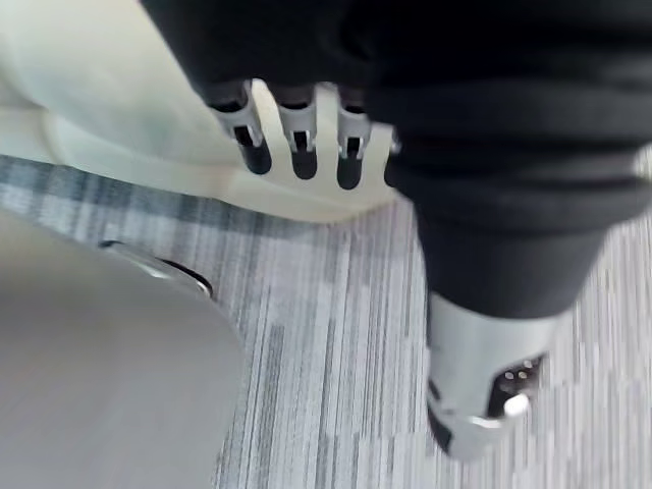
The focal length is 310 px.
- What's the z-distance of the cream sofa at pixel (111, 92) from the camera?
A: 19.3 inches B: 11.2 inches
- B
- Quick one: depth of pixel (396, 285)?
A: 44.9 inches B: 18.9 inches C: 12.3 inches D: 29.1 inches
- D
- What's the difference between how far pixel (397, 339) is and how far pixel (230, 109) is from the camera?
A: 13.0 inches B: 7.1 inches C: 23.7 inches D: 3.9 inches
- C
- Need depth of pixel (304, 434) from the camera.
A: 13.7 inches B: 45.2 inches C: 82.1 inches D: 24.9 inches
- D
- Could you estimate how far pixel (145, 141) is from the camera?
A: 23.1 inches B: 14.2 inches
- B
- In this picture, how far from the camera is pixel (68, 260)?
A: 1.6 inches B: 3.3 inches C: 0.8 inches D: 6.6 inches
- D
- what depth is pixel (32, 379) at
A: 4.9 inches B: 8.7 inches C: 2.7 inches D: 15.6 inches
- A
